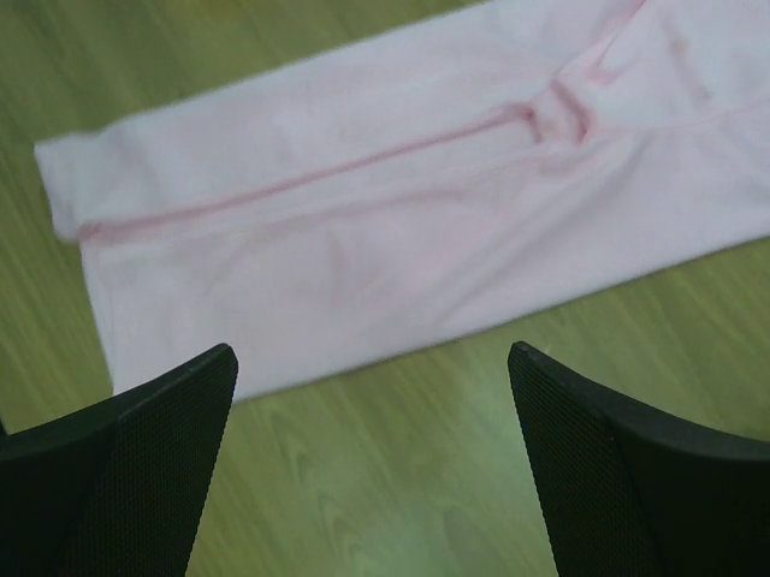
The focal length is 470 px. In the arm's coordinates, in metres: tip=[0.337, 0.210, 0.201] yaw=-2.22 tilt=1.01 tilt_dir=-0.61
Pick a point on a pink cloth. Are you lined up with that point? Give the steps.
Pink cloth: pixel (434, 180)
Where the gripper would land if it went straight down: (396, 354)
Offset right in the picture ≈ 0.029 m
Offset up in the picture ≈ 0.125 m
Picture right, in the arm's axes = (cos(yaw), sin(yaw)) = (cos(-2.22), sin(-2.22)) = (-0.605, -0.797)
Picture up, in the arm's axes = (-sin(yaw), cos(yaw)) = (0.797, -0.605)
Move = offset right × picture right + offset up × picture up = 0.029 × (-0.605, -0.797) + 0.125 × (0.797, -0.605) = (0.082, -0.099) m
Goal = tip + move = (0.337, 0.210) + (0.082, -0.099) = (0.419, 0.111) m
Length of the move = √(0.082² + (-0.099)²) = 0.129 m
Lined up (within 0.02 m)? 0.129 ≥ 0.02, so no
